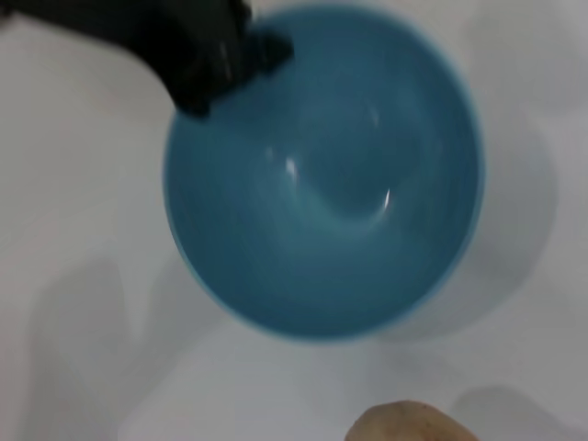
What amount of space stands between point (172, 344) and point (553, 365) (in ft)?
0.749

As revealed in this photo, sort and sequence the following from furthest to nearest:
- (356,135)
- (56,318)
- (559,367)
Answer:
(56,318) → (356,135) → (559,367)

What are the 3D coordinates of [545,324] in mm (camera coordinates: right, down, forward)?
(126, 53, 288)

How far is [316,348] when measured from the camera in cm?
32.9

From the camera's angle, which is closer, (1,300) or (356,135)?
(356,135)

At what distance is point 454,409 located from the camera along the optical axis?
289 millimetres

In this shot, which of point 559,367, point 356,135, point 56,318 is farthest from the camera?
point 56,318

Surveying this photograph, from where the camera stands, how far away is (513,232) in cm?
31.2

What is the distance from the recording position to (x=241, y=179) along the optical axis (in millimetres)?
331

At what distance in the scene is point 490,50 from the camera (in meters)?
0.361

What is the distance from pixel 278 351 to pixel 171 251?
0.376ft

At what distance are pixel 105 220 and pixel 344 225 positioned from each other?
0.663ft

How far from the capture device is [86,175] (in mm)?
460

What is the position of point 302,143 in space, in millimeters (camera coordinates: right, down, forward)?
(1, -49, 348)

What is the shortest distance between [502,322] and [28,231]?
37.0 cm

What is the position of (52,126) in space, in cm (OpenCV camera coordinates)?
(-22.1, -8.5, 50.1)

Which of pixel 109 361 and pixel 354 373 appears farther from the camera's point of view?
pixel 109 361

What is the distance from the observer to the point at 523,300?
29.6 cm

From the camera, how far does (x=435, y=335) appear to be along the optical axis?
30.6cm

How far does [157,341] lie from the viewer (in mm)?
373

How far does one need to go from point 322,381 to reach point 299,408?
0.020 m

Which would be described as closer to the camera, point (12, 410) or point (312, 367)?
point (312, 367)

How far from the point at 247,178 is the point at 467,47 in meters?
0.170
